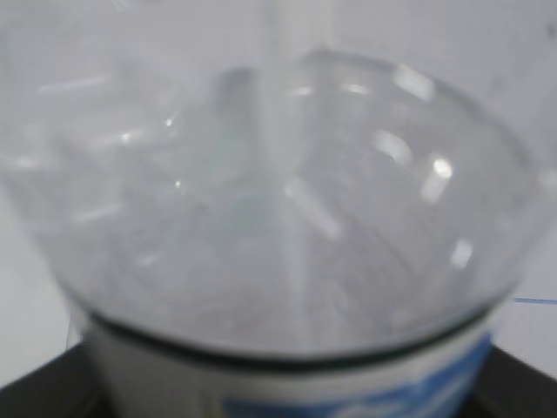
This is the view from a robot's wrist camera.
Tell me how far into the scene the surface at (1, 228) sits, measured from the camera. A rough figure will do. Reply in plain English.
The distance from the camera to the surface at (1, 228) is 40 centimeters.
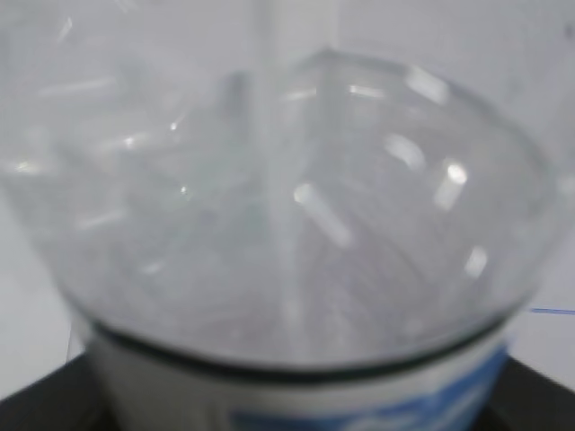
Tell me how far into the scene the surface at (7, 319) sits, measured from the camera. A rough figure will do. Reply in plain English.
The distance from the camera to the surface at (7, 319) is 41 centimeters.
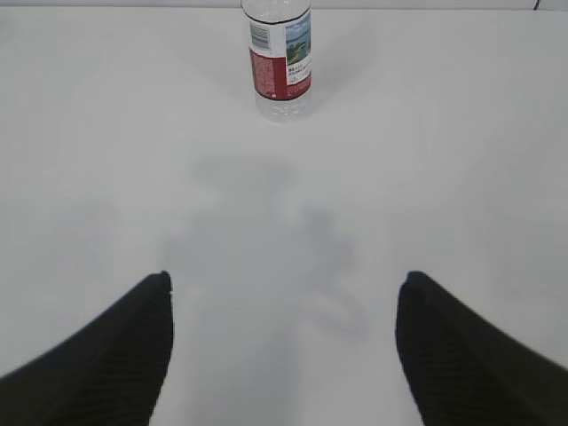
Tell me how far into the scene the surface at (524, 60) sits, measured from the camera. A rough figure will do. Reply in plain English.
The distance from the camera to the surface at (524, 60) is 52 centimeters.
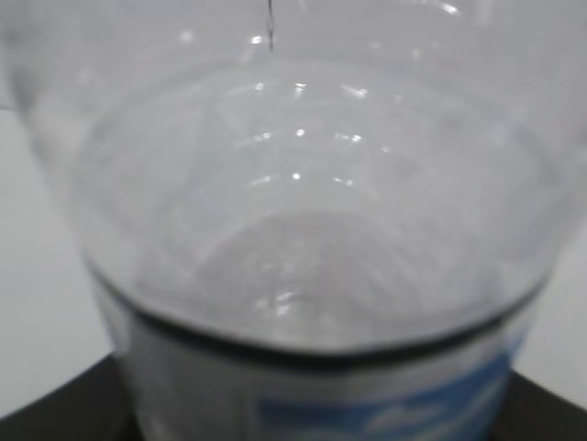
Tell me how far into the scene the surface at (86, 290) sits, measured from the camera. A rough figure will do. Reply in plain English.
The distance from the camera to the surface at (86, 290) is 34 centimeters.
